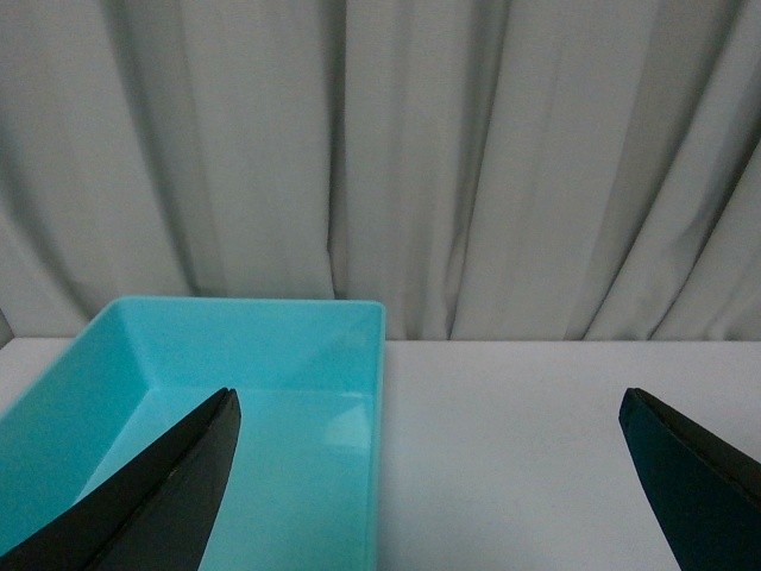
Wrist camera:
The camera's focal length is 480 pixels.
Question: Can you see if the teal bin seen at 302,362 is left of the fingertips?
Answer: Yep.

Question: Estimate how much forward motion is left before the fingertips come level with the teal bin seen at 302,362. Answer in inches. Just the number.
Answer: 10.8

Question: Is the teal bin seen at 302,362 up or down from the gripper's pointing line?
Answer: down

